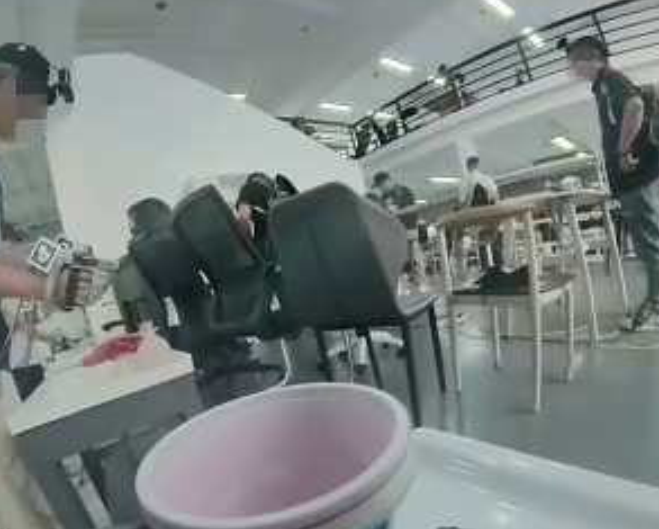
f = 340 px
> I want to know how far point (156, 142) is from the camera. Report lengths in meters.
3.27
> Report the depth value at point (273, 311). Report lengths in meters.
1.24
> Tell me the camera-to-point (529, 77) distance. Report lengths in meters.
4.65
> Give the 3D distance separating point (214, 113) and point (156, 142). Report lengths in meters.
0.88
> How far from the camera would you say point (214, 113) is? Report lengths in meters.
3.86
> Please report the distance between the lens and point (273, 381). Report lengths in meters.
1.85
